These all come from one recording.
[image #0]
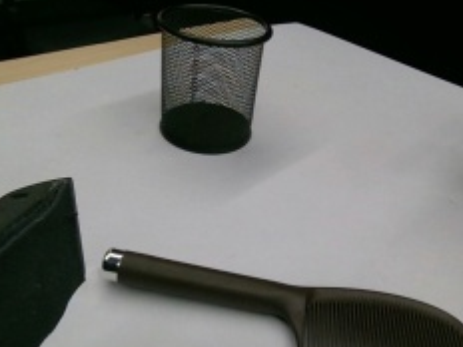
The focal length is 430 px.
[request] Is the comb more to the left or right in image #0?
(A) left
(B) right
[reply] (B)
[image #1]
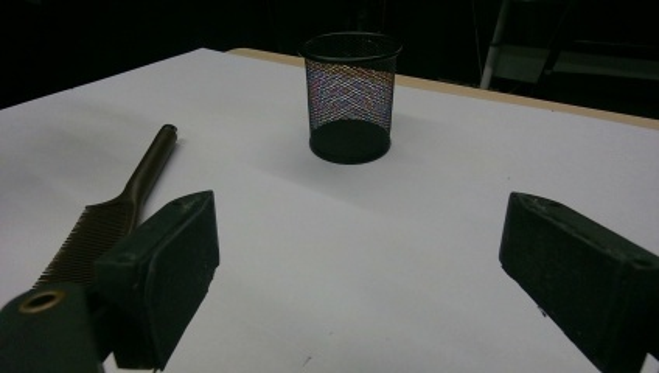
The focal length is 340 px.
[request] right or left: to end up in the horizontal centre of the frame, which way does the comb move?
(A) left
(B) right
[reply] (B)
